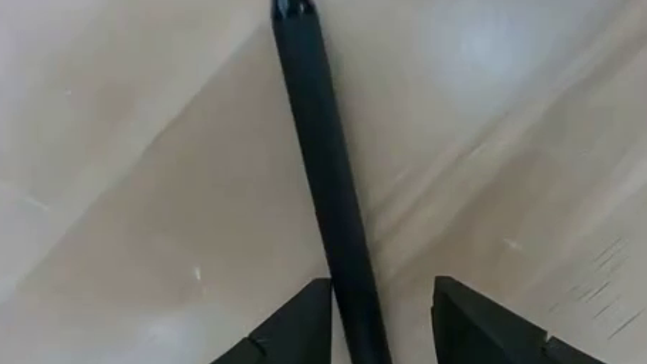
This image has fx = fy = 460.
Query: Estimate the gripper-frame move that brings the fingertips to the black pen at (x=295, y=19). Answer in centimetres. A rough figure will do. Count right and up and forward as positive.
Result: -2, 6, 1
